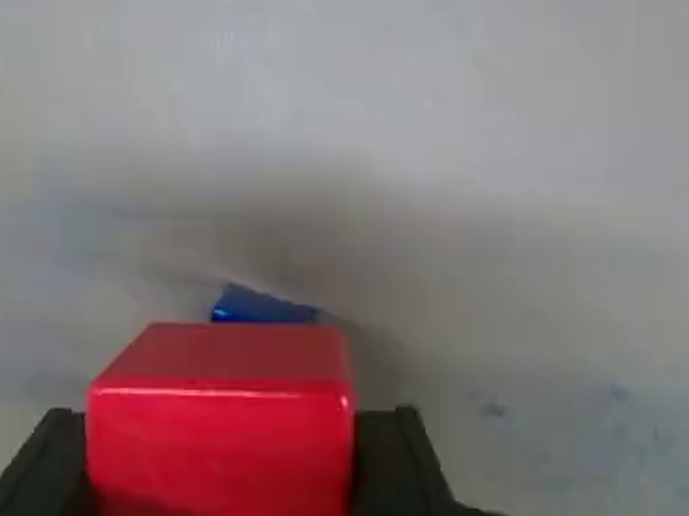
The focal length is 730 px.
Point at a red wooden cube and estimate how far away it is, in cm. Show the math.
Location: (219, 473)
Edges: (93, 480), (349, 480)
Span in pixels = 349 - 93 = 256 px
True span ≈ 4.2 cm
Depth = focal length * true span / span in pixels = 730 * 4.2 / 256 = 12.0 cm
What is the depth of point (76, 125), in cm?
23.8
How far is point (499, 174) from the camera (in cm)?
23.4
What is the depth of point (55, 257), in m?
0.242
